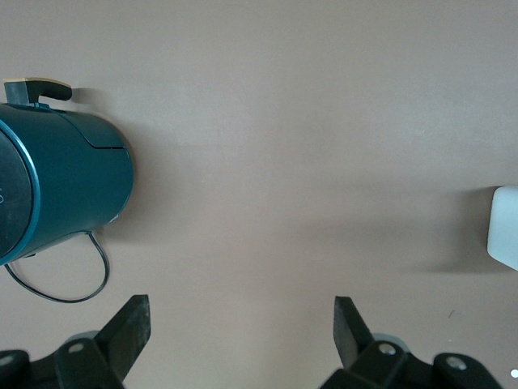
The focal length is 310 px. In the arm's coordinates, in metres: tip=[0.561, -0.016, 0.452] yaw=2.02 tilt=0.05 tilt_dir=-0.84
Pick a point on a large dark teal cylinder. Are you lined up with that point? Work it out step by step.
Large dark teal cylinder: pixel (67, 170)
Spot straight below the gripper: (267, 205)
Error right in the image ≈ -0.265 m
Error up in the image ≈ 0.078 m
Image right, in the arm's axes = (cos(yaw), sin(yaw)) = (cos(2.02), sin(2.02)) = (-0.434, 0.901)
Image up, in the arm's axes = (-sin(yaw), cos(yaw)) = (-0.901, -0.434)
Move = error right × image right + error up × image up = -0.265 × (-0.434, 0.901) + 0.078 × (-0.901, -0.434) = (0.045, -0.273) m
New position = tip + move = (0.561, -0.016) + (0.045, -0.273) = (0.606, -0.289) m
Length of the move = √(0.045² + (-0.273)²) = 0.277 m
Lined up (within 0.02 m)? 0.277 ≥ 0.02, so no
